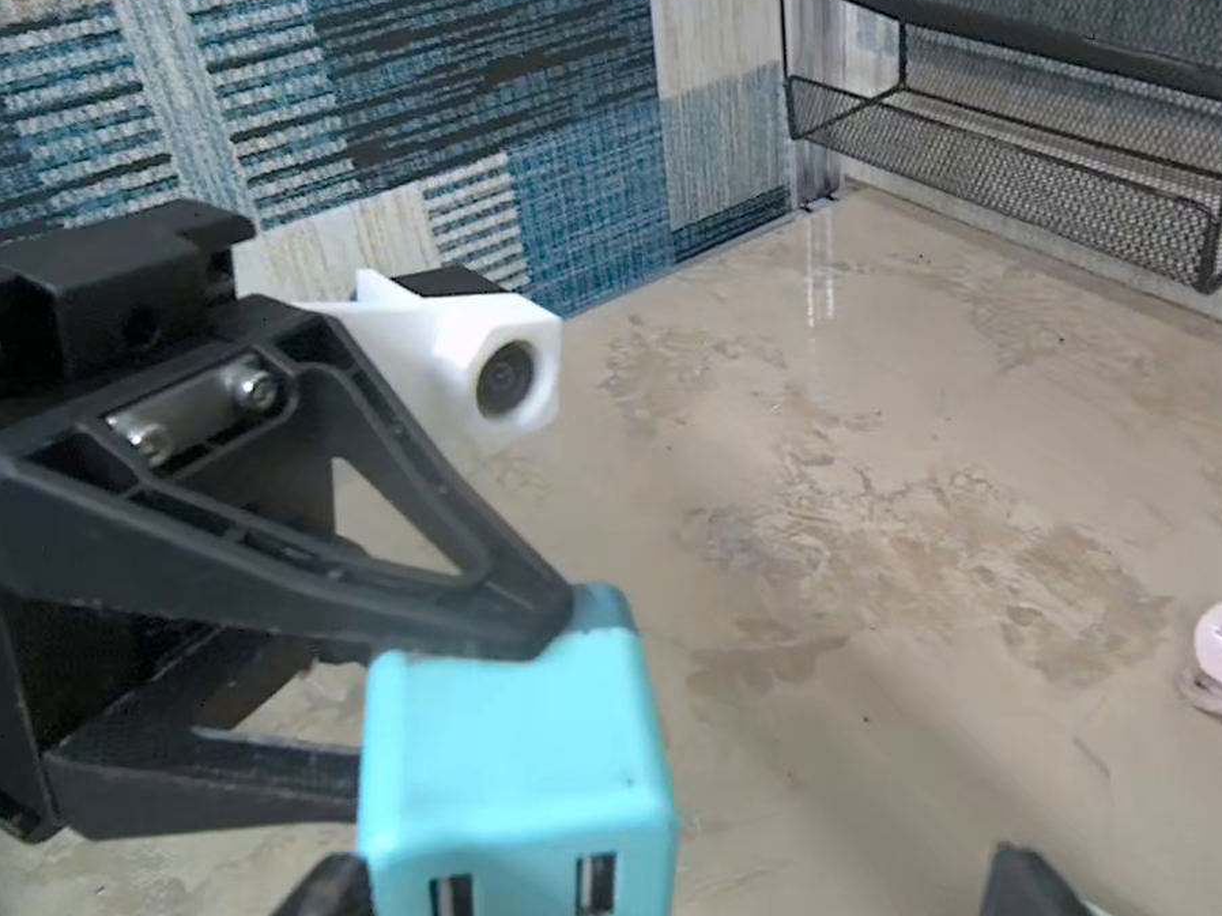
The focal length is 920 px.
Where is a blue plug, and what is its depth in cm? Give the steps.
Location: (519, 803)
Opposite edges: (359, 808), (664, 755)
Size in pixels = sqrt((664 - 359)^2 + (808 - 755)^2) = 310 px
Real size: about 3.7 cm
Depth = focal length * real size / size in pixels = 920 * 3.7 / 310 = 11.0 cm
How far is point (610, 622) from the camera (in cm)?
13.9
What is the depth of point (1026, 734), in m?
0.373
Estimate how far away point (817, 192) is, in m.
0.864
